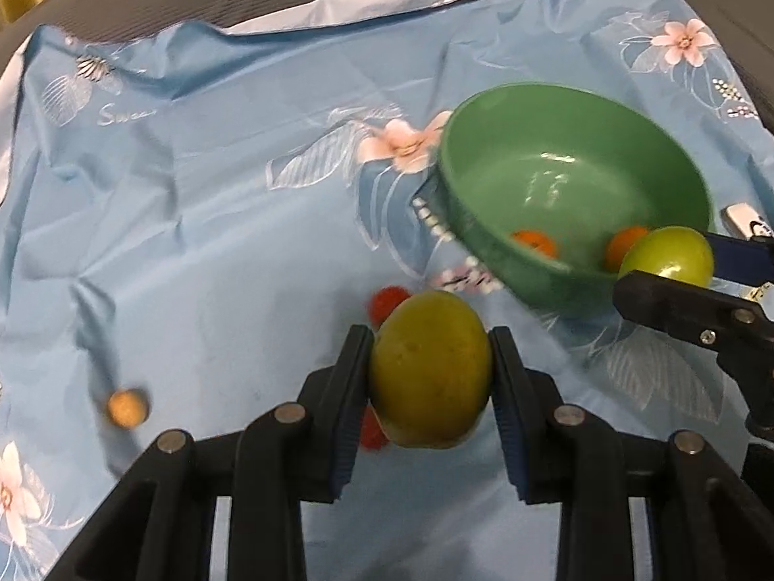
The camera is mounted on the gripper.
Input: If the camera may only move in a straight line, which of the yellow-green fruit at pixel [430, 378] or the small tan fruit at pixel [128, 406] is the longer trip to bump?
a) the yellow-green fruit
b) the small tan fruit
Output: b)
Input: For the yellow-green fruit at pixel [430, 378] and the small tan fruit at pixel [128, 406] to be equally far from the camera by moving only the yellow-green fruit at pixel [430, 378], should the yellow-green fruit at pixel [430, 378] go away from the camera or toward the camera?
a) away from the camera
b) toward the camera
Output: a)
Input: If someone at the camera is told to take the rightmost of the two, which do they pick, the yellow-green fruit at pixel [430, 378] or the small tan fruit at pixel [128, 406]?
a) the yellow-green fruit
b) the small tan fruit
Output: a)
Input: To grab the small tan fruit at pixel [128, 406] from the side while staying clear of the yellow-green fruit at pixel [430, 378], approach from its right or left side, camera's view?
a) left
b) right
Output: a)
